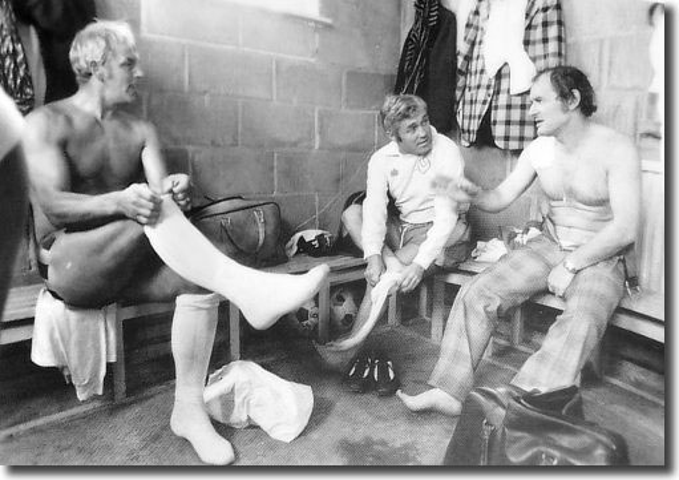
The breadth of the long white sock at column 229, row 271 is about 0.4 feet.
In reality, the shirtless man pulling sock at column 136, row 225 is 1.6 feet wide.
From the image, the width of the plaid trousers at column 513, row 293 is estimated at 1.5 feet.
